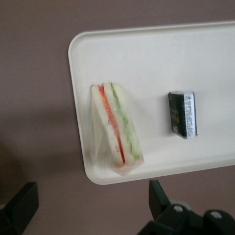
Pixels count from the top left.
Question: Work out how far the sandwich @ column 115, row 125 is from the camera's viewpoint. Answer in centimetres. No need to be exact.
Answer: 29

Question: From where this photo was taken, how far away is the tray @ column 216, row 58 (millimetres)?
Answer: 352

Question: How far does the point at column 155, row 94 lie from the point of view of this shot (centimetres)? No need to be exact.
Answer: 35

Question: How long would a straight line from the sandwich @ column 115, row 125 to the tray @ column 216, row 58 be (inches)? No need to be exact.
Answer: 9

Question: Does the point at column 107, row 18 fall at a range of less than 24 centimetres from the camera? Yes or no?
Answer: No.

